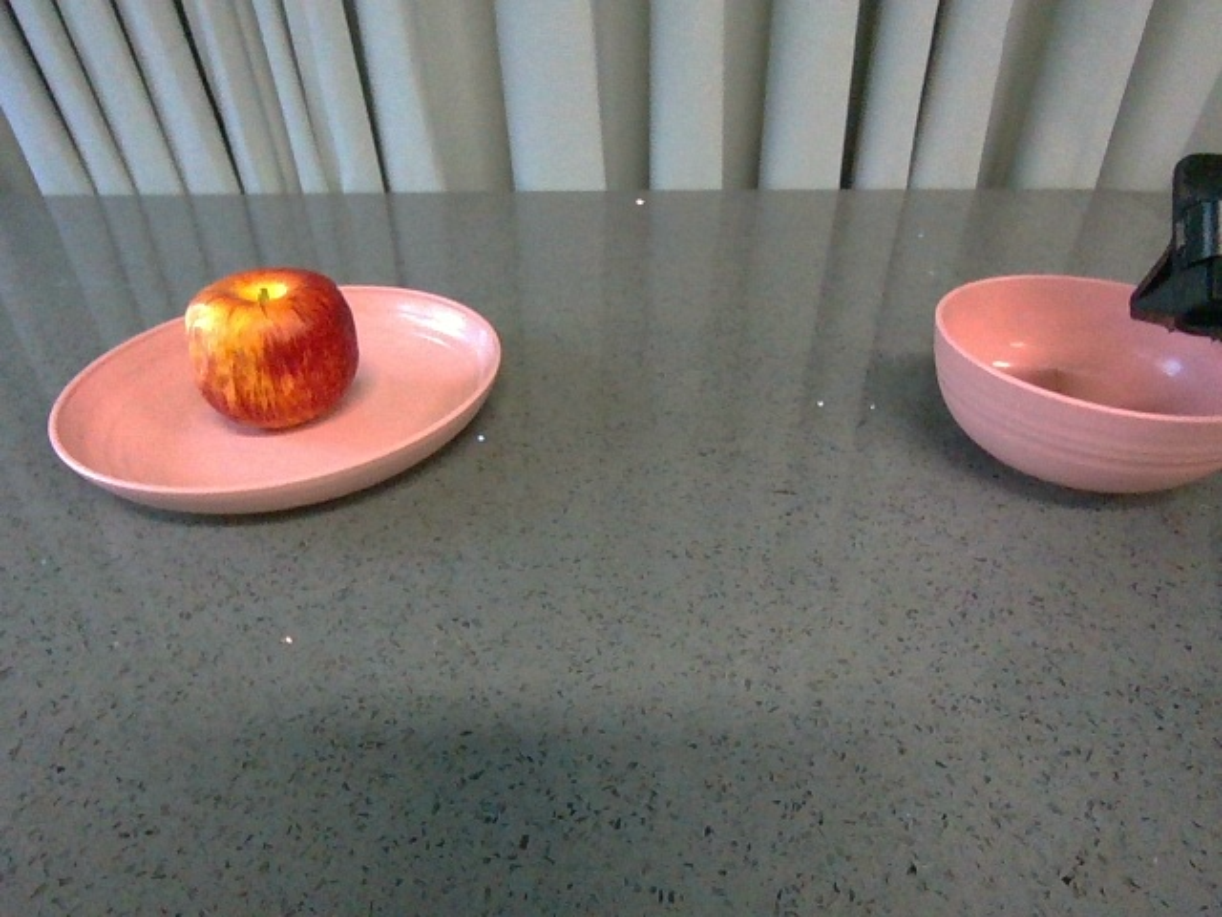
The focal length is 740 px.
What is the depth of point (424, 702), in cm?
23.0
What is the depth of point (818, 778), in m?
0.208
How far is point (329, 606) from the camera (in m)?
0.263
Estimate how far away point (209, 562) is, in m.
0.281
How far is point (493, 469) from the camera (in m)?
0.333
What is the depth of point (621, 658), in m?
0.244
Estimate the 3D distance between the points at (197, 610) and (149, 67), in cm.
58.2
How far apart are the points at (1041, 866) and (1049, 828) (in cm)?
1.2
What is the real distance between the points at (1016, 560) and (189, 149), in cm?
71.9
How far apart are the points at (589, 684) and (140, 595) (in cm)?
16.8
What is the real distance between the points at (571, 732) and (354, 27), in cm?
62.8
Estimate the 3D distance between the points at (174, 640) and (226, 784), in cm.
6.5
